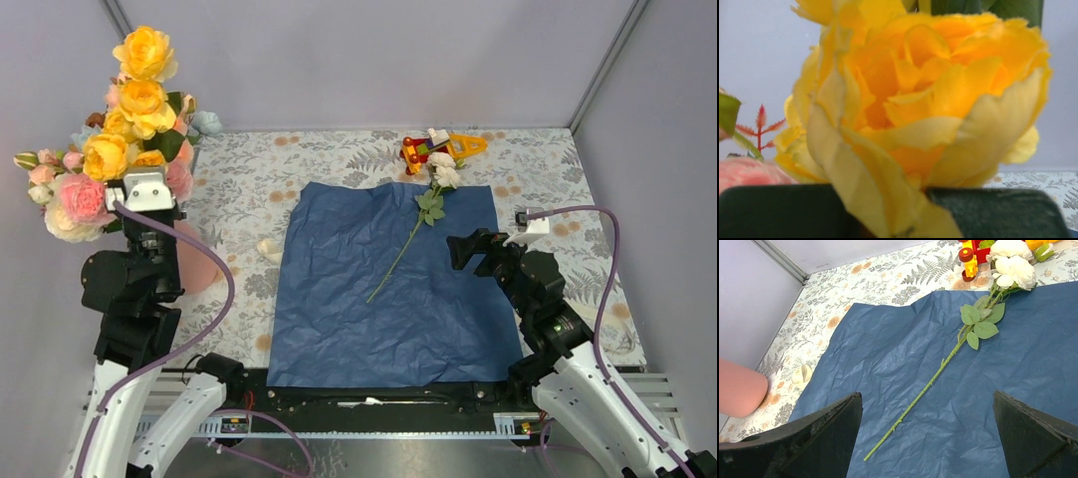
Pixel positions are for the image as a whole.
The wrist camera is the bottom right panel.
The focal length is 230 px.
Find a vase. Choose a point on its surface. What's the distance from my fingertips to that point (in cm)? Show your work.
Where the fingertips would meet: at (927, 397), depth ≈ 14.9 cm
Vase: at (729, 390), depth ≈ 52.0 cm
Forward = object depth - fingertip depth = 52.0 - 14.9 = 37.1 cm
Right of the fingertips ≈ -45.8 cm
Down from the fingertips ≈ 3.1 cm
Total distance = sqrt(forward^2 + right^2 + down^2) = sqrt(37.1^2 + (-45.8)^2 + 3.1^2) = 59.0 cm
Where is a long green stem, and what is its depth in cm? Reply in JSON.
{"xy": [924, 390], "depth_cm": 38.3}
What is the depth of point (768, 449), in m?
0.06
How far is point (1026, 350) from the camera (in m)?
0.35
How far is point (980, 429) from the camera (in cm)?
32.4
